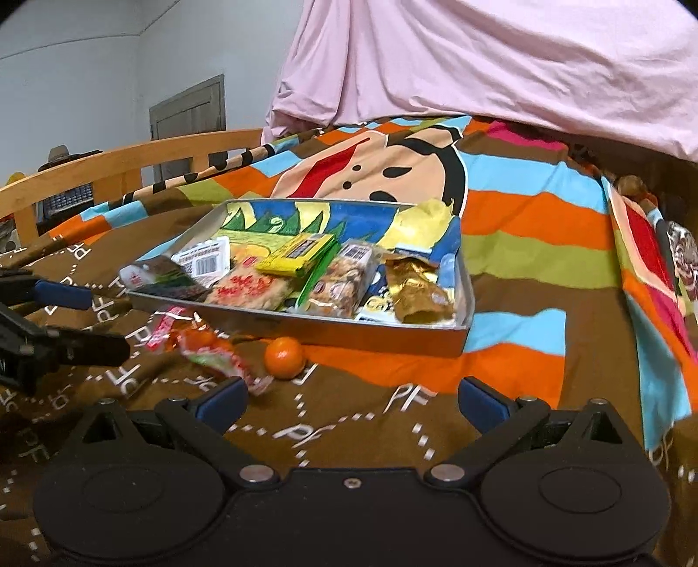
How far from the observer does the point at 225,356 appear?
209mm

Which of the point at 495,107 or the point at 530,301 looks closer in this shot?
the point at 530,301

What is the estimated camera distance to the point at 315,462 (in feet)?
0.532

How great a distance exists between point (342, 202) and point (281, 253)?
0.156 meters

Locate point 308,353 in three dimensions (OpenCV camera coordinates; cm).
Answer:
(-3.6, 4.3, 26.7)

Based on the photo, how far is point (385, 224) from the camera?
443mm

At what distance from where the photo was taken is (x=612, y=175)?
0.408 m

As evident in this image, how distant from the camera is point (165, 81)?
1466 millimetres

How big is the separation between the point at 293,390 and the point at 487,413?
0.543 feet

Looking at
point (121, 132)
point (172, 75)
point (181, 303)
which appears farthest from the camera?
point (121, 132)

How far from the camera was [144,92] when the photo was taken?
161.8 centimetres

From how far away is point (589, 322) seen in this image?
0.237 meters

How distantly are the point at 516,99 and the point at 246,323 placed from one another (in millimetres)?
595

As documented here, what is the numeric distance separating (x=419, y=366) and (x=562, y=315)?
144 mm

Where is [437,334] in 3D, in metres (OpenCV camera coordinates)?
(0.066, 0.025, 0.245)

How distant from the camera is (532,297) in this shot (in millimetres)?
294

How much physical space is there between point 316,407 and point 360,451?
2.21 inches

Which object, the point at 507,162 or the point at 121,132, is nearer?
the point at 507,162

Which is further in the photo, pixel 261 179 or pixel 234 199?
pixel 261 179

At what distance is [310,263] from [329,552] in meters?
0.303

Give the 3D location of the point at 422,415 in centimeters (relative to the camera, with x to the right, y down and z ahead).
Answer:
(4.3, 7.1, 19.1)

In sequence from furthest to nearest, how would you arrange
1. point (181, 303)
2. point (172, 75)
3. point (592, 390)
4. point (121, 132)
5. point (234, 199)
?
point (121, 132), point (172, 75), point (234, 199), point (181, 303), point (592, 390)

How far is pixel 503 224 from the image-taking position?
0.395 meters
